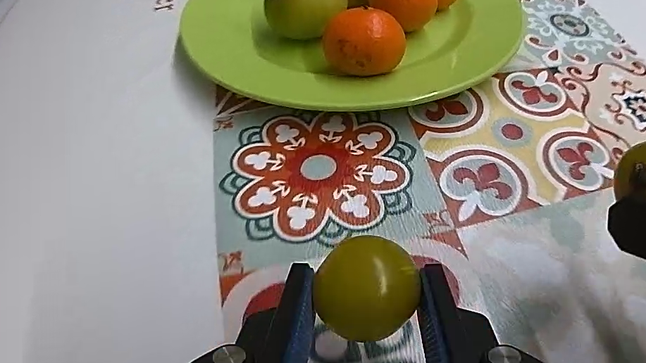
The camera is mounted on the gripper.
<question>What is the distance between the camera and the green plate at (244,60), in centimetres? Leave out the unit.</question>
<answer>22.7</answer>
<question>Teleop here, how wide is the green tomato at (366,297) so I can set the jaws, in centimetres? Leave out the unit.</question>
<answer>2.7</answer>
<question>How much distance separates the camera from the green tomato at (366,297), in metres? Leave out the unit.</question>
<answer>0.105</answer>
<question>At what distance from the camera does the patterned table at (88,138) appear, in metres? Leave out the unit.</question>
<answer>0.209</answer>
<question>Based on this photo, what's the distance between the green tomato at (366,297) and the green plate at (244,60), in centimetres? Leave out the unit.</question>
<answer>16.6</answer>
